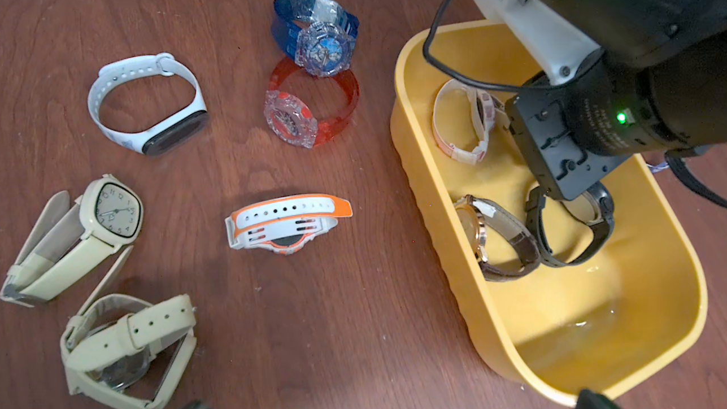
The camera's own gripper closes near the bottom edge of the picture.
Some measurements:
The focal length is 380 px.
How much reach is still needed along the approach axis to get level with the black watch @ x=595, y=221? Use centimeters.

18.8

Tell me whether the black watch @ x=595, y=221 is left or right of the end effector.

right

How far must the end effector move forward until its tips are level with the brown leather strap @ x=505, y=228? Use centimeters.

18.0

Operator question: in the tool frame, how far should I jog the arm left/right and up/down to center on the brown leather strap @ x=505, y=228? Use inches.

3.1 right; 2.6 down

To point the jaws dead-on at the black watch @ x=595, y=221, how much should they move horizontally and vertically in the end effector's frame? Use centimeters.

15.0 right; 6.6 down

